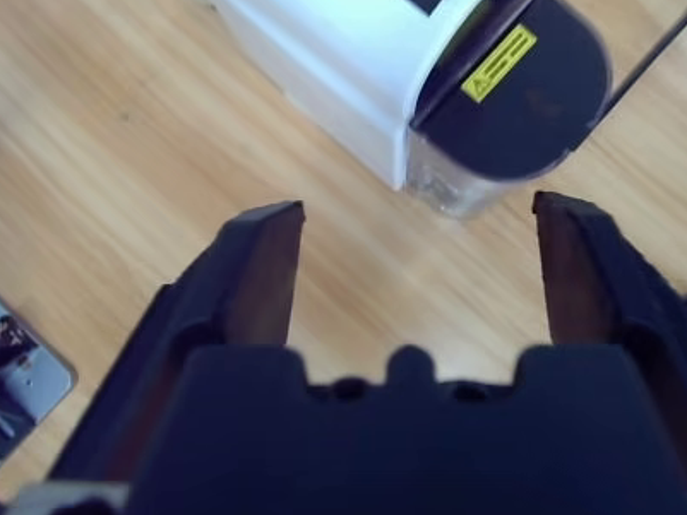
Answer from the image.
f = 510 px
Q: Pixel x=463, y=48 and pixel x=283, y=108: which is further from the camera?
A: Pixel x=283, y=108.
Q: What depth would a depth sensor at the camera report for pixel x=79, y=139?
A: 17.3 inches.
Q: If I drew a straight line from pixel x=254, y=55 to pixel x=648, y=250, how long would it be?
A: 13.8 inches.
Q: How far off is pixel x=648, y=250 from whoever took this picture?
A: 15.2 inches.
